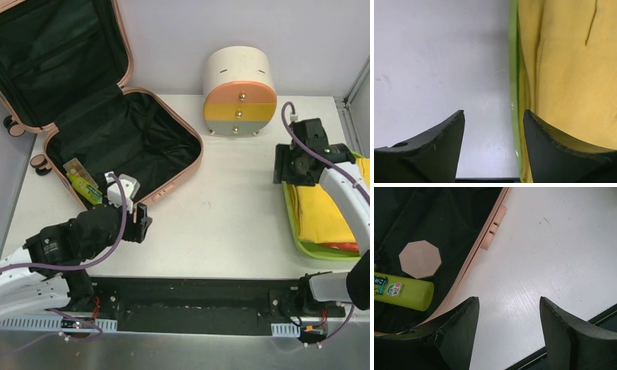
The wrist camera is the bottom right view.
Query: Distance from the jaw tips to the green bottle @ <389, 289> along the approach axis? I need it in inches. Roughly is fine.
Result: 3
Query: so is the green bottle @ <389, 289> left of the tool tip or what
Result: yes
